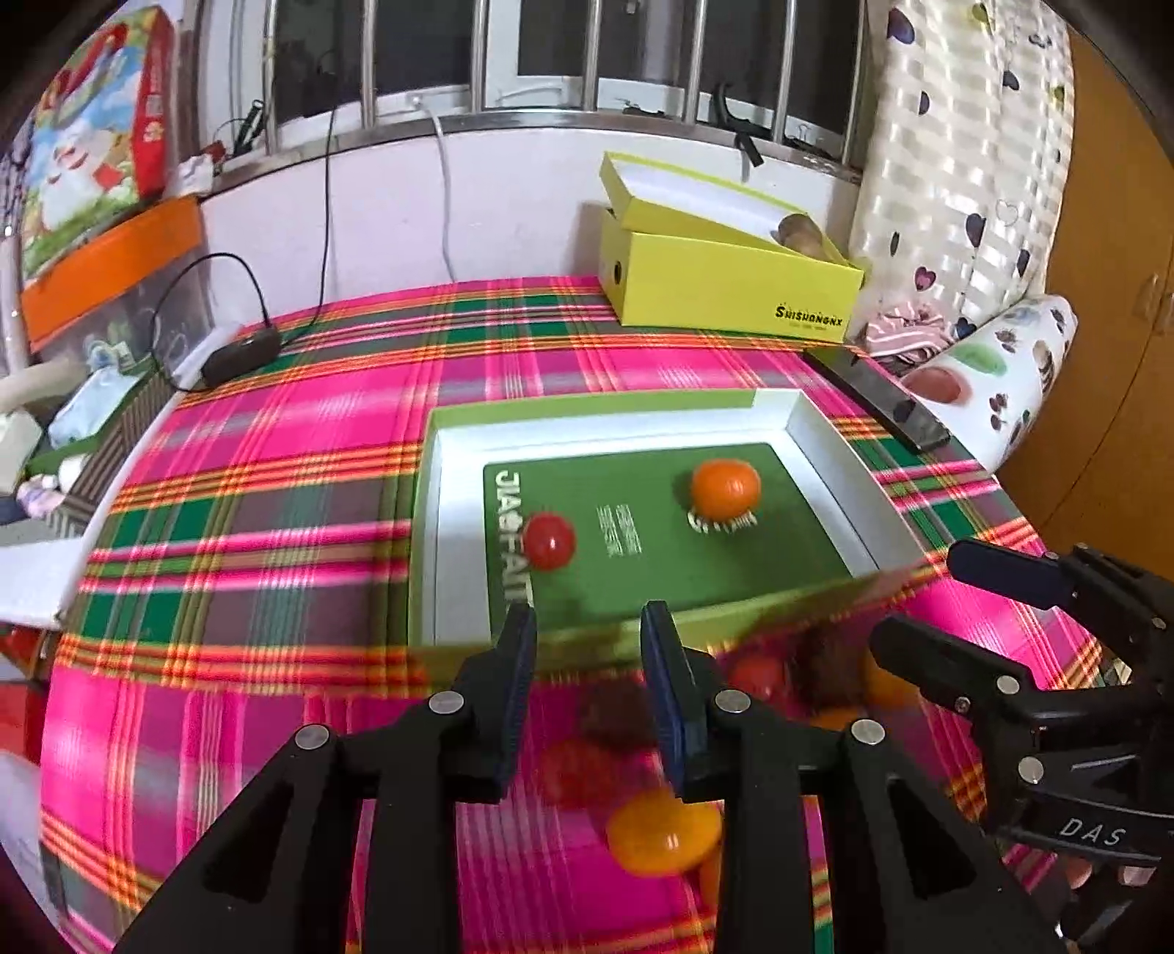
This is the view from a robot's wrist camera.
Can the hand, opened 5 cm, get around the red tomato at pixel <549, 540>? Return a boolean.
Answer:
true
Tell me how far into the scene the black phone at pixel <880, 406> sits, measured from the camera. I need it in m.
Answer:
0.335 m.
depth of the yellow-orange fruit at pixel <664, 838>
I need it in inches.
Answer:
Depth: 4.4 in.
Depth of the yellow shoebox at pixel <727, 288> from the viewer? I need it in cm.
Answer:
Maybe 39.7 cm.
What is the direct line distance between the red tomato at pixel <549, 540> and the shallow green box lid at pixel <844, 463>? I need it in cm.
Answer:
approx 18.7 cm
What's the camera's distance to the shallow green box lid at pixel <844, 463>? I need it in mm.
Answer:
The depth is 247 mm.
